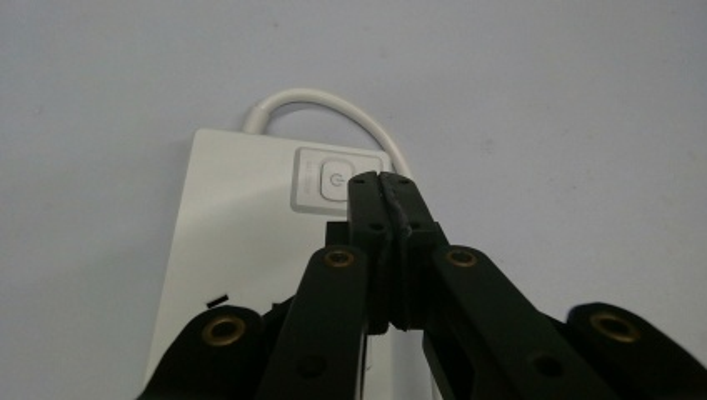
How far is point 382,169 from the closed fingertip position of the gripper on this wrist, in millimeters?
53

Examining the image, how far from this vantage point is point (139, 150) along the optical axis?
0.547 ft

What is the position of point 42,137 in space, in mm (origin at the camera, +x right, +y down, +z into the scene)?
(-139, -28, 160)

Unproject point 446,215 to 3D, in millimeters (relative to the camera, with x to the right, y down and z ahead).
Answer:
(48, 8, 189)

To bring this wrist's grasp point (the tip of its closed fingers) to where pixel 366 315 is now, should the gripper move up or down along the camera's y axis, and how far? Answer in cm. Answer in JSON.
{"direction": "down", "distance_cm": 1.9}

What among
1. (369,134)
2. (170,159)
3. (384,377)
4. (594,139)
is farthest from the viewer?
(594,139)

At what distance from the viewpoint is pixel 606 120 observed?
237 mm

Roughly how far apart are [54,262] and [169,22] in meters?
0.132

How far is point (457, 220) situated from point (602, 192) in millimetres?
101

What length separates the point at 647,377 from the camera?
0.166ft

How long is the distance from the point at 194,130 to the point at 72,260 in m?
0.075

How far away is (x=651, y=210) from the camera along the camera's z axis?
220 mm

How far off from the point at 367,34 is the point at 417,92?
4.8cm

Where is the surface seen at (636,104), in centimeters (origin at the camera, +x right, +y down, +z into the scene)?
(19.6, -6.7, 24.8)

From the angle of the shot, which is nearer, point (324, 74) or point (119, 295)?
point (119, 295)

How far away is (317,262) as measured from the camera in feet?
0.242

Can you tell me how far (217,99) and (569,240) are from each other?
0.204 m

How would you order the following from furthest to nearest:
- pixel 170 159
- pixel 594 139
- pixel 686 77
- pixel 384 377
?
pixel 686 77, pixel 594 139, pixel 170 159, pixel 384 377

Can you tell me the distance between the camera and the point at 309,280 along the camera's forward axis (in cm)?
6.8

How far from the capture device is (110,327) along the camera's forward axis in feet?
0.464

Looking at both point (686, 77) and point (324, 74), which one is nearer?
point (324, 74)

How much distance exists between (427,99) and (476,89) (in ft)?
0.114

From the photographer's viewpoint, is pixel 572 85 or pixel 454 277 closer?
pixel 454 277

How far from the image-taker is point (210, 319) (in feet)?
0.201

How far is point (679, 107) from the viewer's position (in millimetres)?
257

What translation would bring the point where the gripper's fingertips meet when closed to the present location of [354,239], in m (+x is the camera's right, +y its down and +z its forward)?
(-0.010, 0.007, -0.030)

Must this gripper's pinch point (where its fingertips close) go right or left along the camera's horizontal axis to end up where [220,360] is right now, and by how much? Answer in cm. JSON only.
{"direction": "left", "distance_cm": 3.0}
